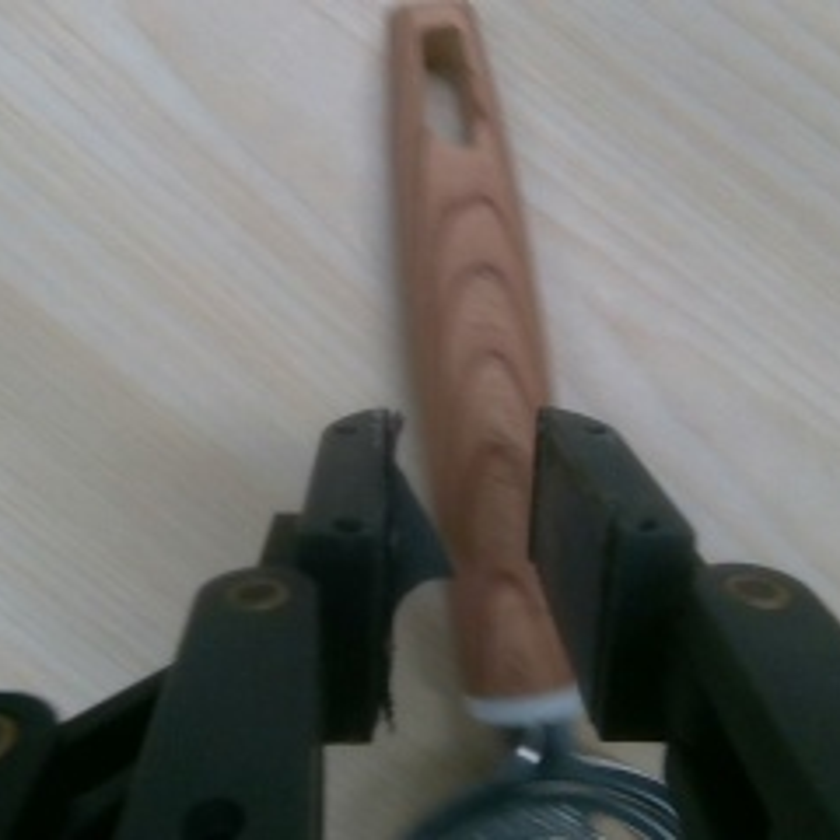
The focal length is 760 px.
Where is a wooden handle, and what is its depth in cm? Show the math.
Location: (463, 250)
Endpoints: (413, 360), (541, 342)
Size in pixels = √((541 − 413)² + (360 − 342)²) = 129 px
Physical size ≈ 2.4 cm
Distance = focal length × physical size ÷ size in pixels = 760 × 2.4 ÷ 129 = 14.1 cm
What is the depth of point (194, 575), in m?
0.144
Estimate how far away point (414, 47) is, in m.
0.142
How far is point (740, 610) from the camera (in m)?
0.068
